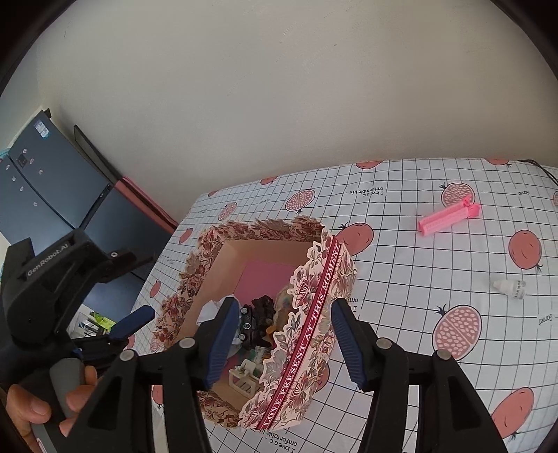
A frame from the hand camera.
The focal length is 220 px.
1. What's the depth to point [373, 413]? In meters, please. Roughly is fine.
0.05 m.
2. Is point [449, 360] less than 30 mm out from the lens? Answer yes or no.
No.
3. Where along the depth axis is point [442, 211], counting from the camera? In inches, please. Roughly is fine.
9 in.
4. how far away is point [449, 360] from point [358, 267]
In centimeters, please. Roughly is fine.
25 cm.
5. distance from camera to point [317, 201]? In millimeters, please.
431 mm.
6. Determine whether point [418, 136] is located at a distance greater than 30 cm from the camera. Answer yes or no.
Yes.
